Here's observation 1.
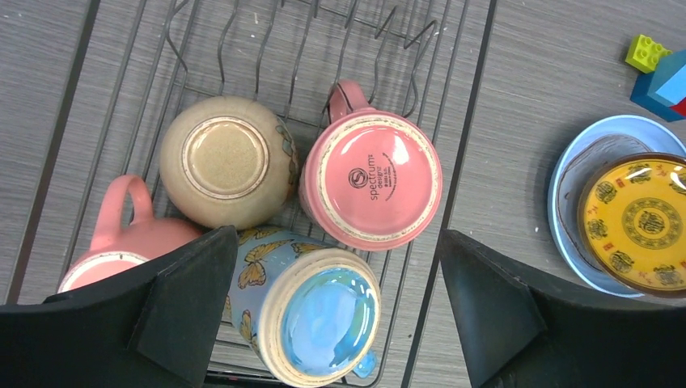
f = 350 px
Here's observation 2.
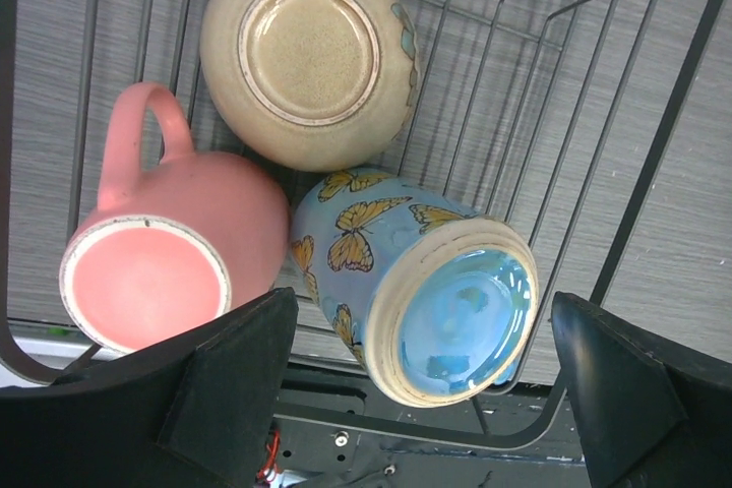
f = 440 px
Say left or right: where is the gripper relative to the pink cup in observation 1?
Right.
